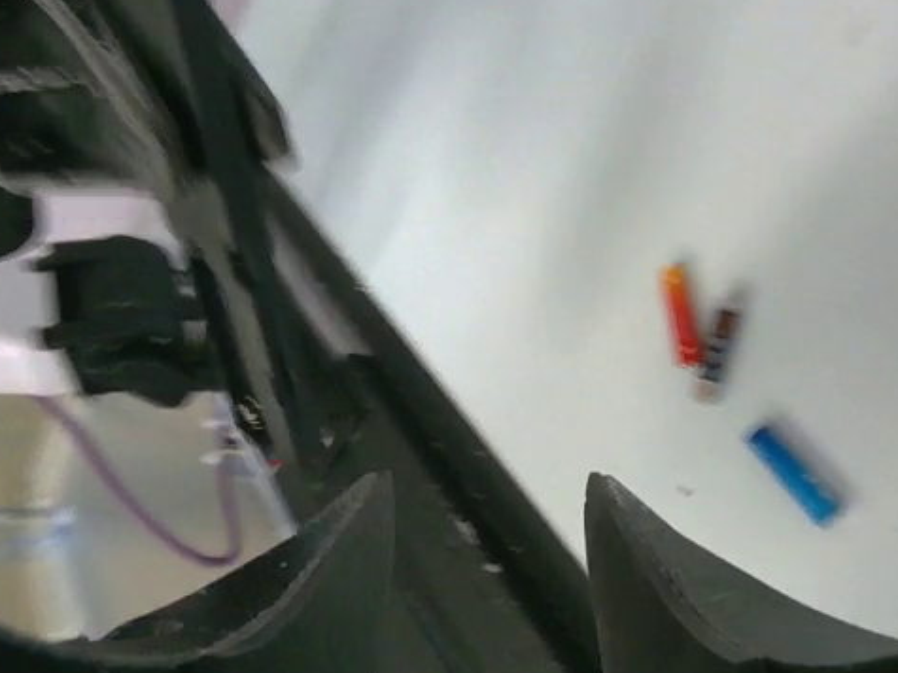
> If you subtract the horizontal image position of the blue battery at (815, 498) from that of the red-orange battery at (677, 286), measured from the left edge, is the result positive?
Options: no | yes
no
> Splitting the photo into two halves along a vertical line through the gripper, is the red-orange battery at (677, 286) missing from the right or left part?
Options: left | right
left
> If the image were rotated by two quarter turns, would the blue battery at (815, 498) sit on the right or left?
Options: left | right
left
